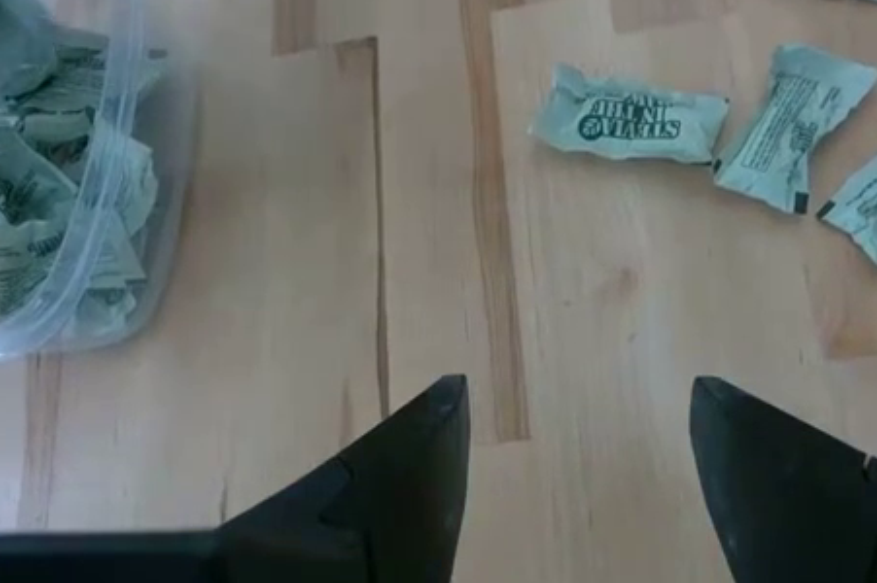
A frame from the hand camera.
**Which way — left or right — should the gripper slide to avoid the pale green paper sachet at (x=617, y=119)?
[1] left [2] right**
1

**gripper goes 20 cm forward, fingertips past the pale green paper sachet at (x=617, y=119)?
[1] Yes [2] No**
1

